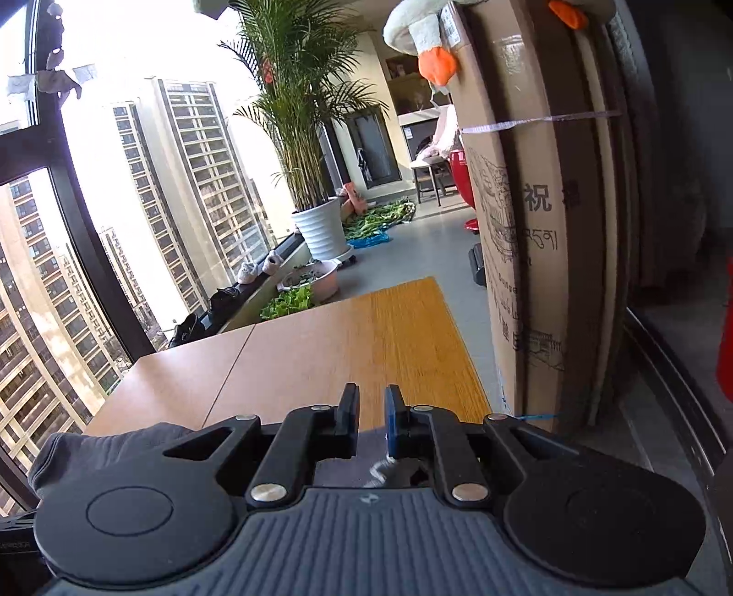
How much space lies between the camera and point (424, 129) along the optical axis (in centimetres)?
334.7

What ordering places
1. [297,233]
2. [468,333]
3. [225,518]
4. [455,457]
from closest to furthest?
[225,518], [455,457], [468,333], [297,233]

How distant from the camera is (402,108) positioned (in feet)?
11.590

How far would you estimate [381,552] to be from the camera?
0.043 metres

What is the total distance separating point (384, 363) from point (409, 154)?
3.714 meters

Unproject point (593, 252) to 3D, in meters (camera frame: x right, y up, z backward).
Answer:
(0.373, 0.097, -0.476)

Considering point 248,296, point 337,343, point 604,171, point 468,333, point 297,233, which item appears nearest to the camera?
point 337,343

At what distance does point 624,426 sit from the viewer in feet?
2.075

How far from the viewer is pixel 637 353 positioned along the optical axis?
29.69 inches

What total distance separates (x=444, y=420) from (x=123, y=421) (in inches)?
17.78

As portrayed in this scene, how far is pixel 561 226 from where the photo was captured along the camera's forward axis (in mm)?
439

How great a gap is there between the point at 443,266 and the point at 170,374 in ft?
5.054

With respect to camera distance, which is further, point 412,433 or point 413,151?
point 413,151

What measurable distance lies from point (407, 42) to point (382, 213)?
8.671ft

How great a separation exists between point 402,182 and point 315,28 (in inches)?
89.46

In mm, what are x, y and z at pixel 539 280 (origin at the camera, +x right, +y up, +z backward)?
(278, 50, -509)

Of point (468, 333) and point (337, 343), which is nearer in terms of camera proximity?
point (337, 343)

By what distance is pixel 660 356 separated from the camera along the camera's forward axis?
2.213ft

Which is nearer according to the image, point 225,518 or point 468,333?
point 225,518

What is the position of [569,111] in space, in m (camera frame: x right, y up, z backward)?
(0.286, 0.285, -0.365)

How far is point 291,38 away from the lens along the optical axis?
153.6cm

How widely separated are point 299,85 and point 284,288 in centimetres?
122.0

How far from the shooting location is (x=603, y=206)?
0.450 metres
